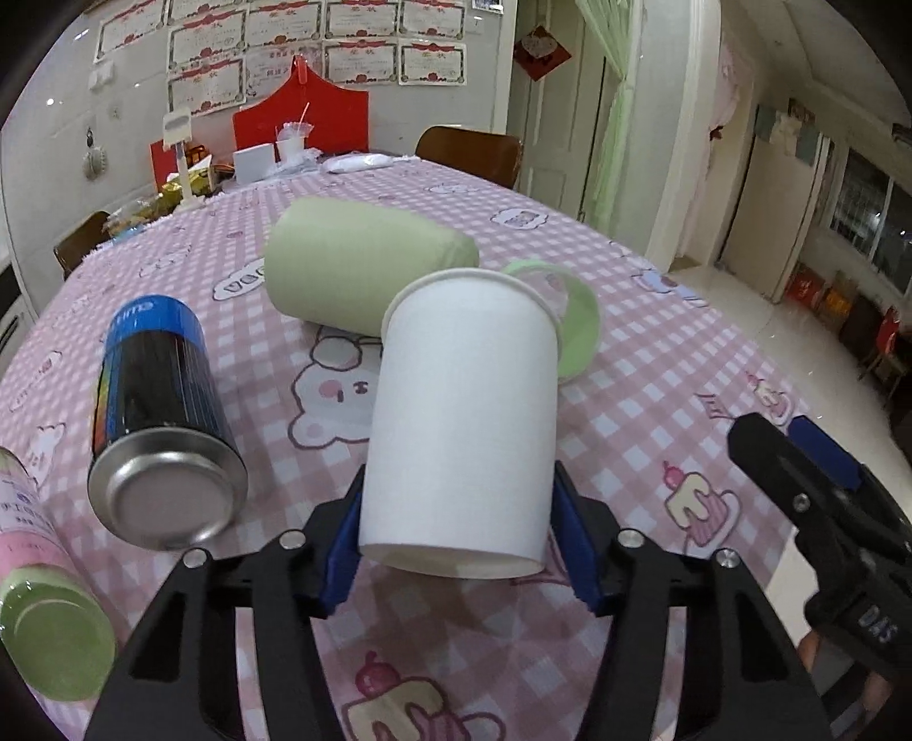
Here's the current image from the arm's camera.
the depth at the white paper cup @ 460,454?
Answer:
Approximately 84 mm
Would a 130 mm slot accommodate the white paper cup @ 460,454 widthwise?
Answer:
Yes
